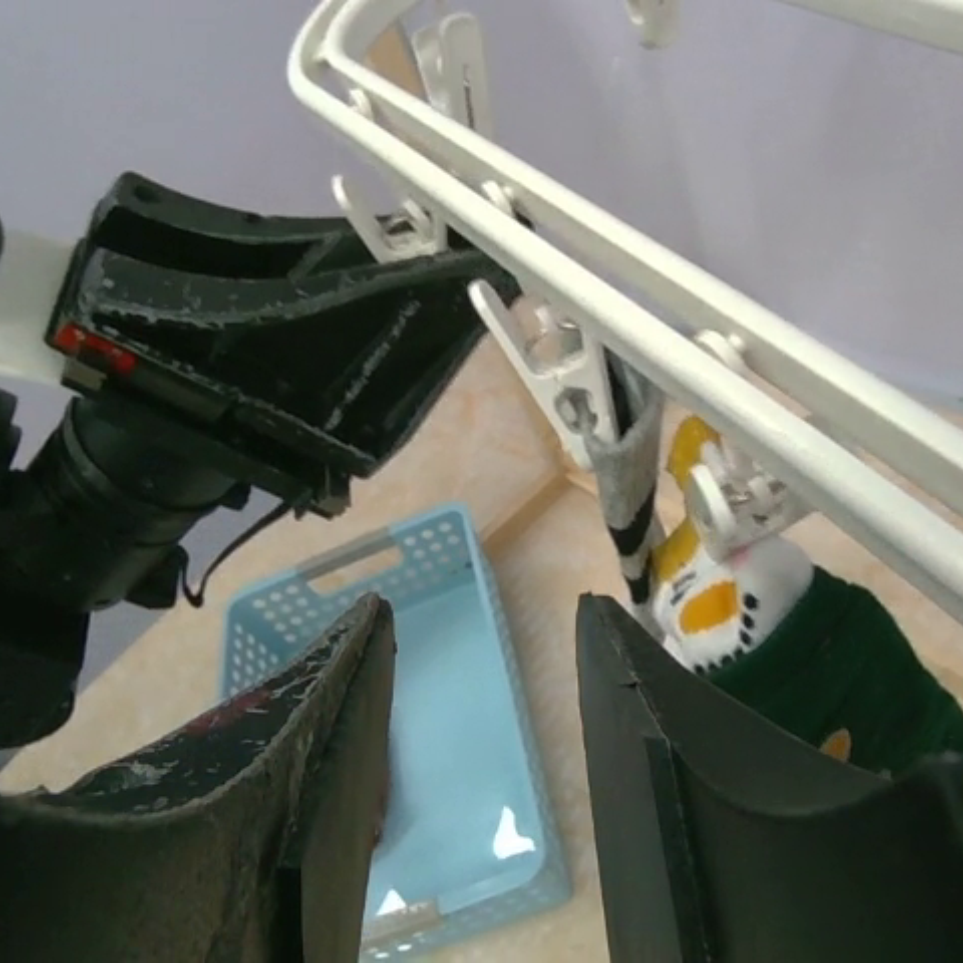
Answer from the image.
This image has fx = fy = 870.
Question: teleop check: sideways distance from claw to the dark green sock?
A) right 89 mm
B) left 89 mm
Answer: A

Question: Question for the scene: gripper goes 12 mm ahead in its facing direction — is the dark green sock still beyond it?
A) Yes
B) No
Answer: A

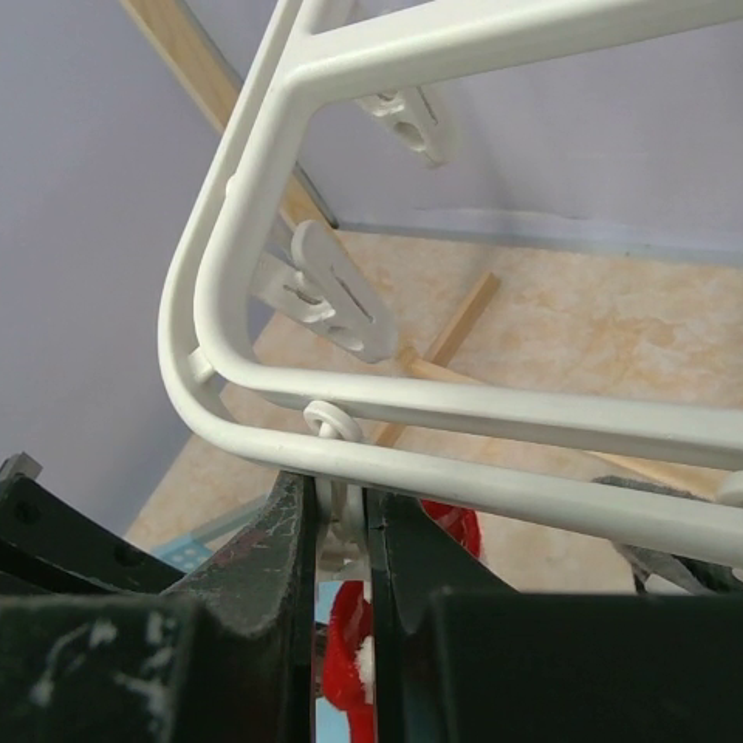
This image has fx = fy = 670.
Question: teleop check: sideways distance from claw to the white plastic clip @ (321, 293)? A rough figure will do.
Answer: Left 10 mm.

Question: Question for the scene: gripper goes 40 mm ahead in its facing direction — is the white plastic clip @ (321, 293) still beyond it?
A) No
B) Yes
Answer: B

